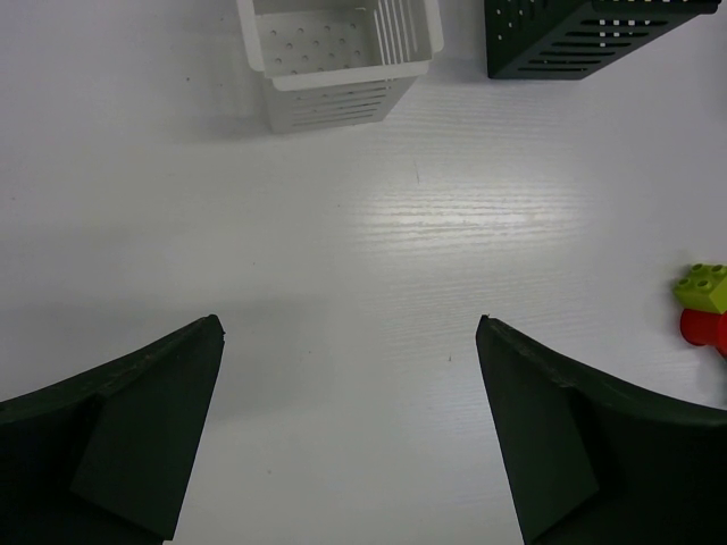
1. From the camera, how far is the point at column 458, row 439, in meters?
Approximately 0.324 meters.
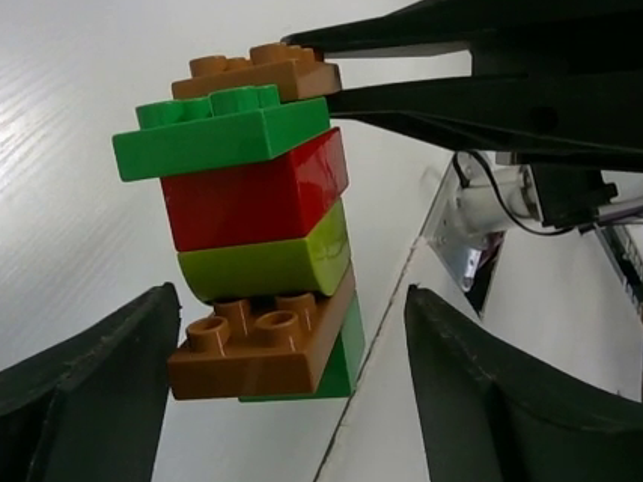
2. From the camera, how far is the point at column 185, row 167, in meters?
Approximately 0.116 meters.
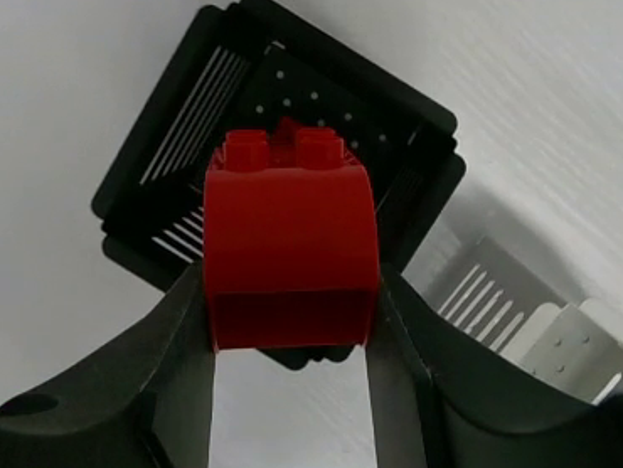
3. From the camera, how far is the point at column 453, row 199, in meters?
Approximately 0.289 meters.
